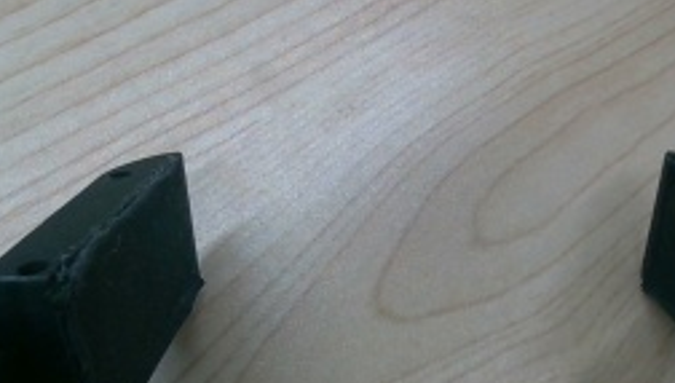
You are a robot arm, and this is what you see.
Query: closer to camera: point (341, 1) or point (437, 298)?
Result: Point (437, 298).
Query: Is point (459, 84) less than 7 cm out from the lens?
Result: No.
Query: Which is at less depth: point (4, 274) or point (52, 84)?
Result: Point (4, 274).
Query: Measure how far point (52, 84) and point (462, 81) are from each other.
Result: 8.5 cm.
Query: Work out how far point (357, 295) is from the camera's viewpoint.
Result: 10.4 cm.
